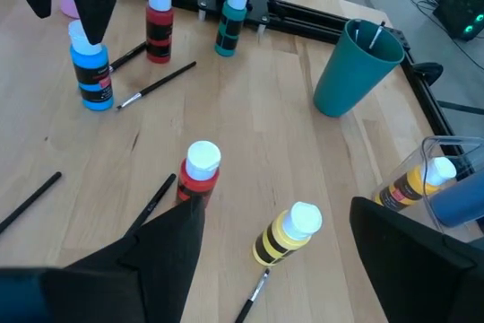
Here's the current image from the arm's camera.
If the image were rotated 180 degrees, which side of the yellow bottle at (290,234) would the red bottle at (199,175) be on, right or left?
Right
Using the usual image convention with the origin at the top-left corner, which has a smaller row index: the yellow bottle at (290,234) or the red bottle at (199,175)?
The red bottle
Would a small move of the gripper to the camera's right take it farther from the red bottle at (199,175)?
Yes
